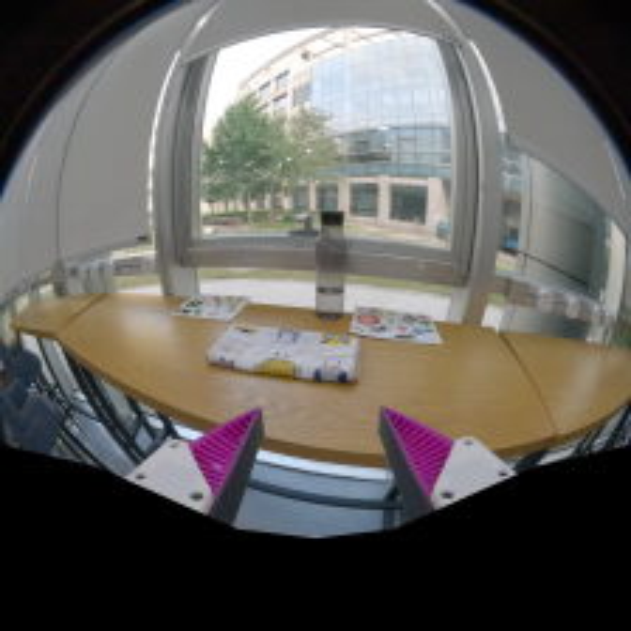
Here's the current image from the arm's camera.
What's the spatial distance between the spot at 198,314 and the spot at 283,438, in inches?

Roughly 15.9 inches in a straight line.

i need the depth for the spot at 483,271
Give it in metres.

It's 0.500 metres away.

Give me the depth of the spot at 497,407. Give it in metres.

0.275 metres, roughly.

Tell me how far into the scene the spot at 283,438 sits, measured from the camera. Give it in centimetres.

Maybe 26.4 centimetres.

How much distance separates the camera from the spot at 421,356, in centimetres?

Its depth is about 40.9 centimetres.

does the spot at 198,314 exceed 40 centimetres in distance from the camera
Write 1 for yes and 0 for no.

1

